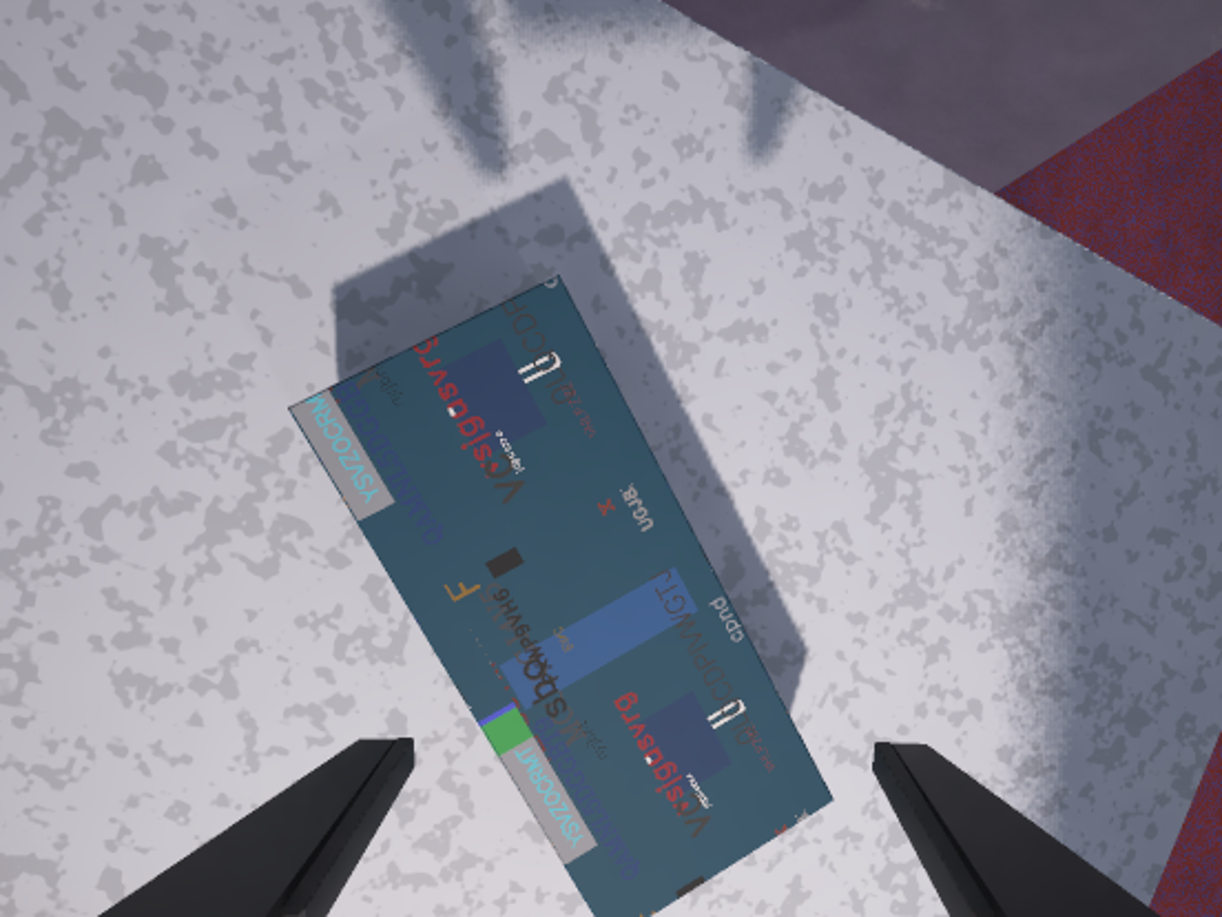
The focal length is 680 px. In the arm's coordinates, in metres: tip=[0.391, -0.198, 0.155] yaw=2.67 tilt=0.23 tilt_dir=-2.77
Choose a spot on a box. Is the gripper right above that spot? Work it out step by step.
Box: at (567, 601)
Spot straight below the gripper: (593, 614)
Error right in the image ≈ -0.007 m
Error up in the image ≈ 0.003 m
Image right, in the arm's axes = (cos(yaw), sin(yaw)) = (cos(2.67), sin(2.67)) = (-0.891, 0.454)
Image up, in the arm's axes = (-sin(yaw), cos(yaw)) = (-0.454, -0.891)
Move = error right × image right + error up × image up = -0.007 × (-0.891, 0.454) + 0.003 × (-0.454, -0.891) = (0.005, -0.006) m
Goal = tip + move = (0.391, -0.198) + (0.005, -0.006) = (0.396, -0.204) m
Distance to move = √(0.005² + (-0.006)²) = 0.008 m
Lined up (within 0.02 m)? 0.008 < 0.02, so yes
